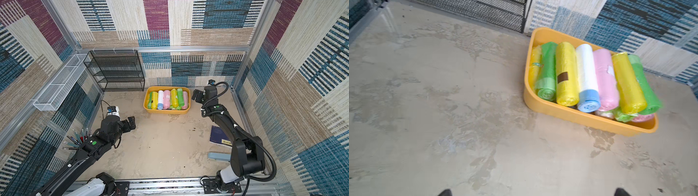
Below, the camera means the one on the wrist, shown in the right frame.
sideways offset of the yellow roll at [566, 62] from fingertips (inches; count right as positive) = 2.7
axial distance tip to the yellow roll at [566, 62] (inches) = 11.4
